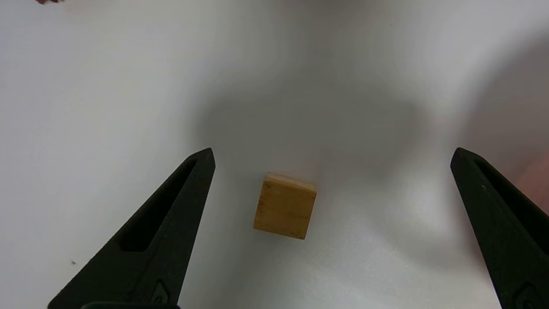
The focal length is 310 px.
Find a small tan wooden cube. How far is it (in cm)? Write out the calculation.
Location: (284, 212)
Edges: (258, 199), (311, 213)
Apparent span = √((311 - 258)² + (213 - 199)²) = 55 px
True span ≈ 2.5 cm
Depth = focal length · true span / apparent span = 310 · 2.5 / 55 = 14.1 cm
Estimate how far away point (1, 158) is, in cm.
15.9
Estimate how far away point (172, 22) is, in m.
0.156
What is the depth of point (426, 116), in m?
0.167
